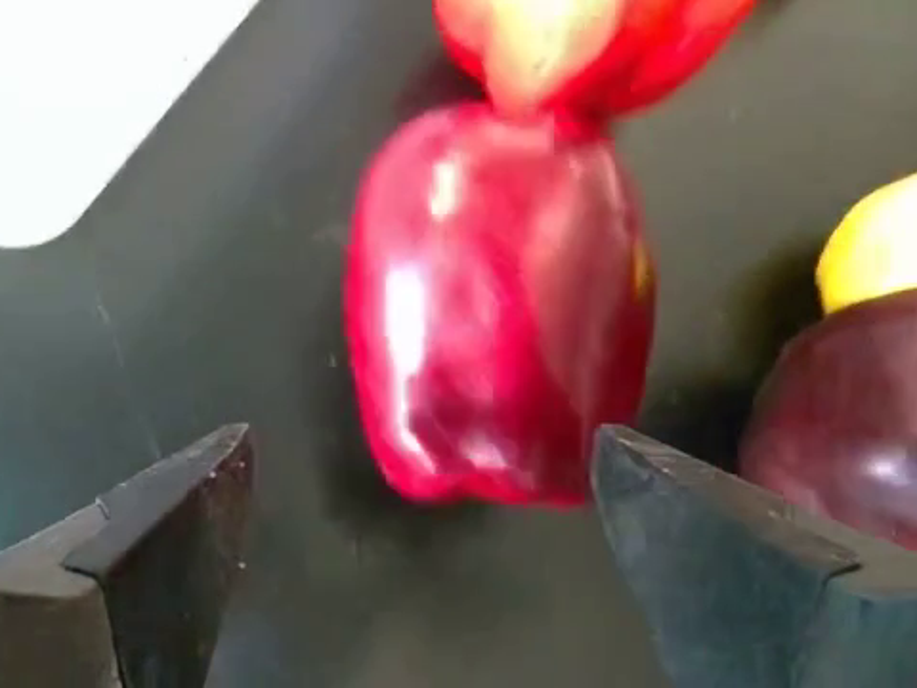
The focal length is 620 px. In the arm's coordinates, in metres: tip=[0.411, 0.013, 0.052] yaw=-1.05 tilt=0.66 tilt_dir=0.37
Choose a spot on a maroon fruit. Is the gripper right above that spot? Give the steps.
Maroon fruit: pixel (501, 306)
Spot straight below the gripper: (412, 470)
Error right in the picture ≈ 0.015 m
Error up in the picture ≈ 0.030 m
Picture right, in the arm's axes = (cos(yaw), sin(yaw)) = (cos(-1.05), sin(-1.05)) = (0.498, -0.867)
Picture up, in the arm's axes = (-sin(yaw), cos(yaw)) = (0.867, 0.498)
Move = error right · picture right + error up · picture up = 0.015 · (0.498, -0.867) + 0.030 · (0.867, 0.498) = (0.033, 0.002) m
Target = tip + move = (0.411, 0.013) + (0.033, 0.002) = (0.444, 0.015) m
Distance to move = √(0.033² + 0.002²) = 0.033 m
Lined up (within 0.02 m)? 0.033 ≥ 0.02, so no
